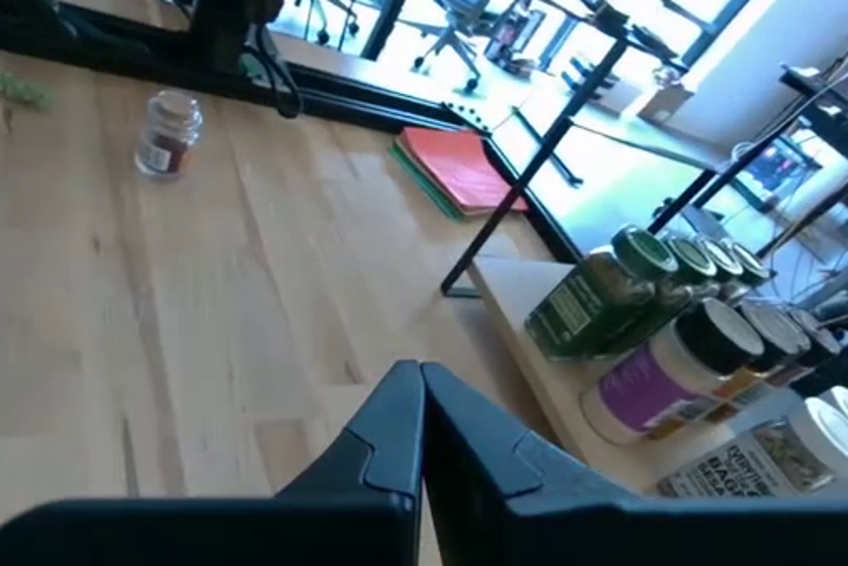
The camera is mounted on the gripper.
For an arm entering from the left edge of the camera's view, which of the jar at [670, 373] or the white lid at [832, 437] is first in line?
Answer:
the jar
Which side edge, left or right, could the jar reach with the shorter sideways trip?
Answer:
right
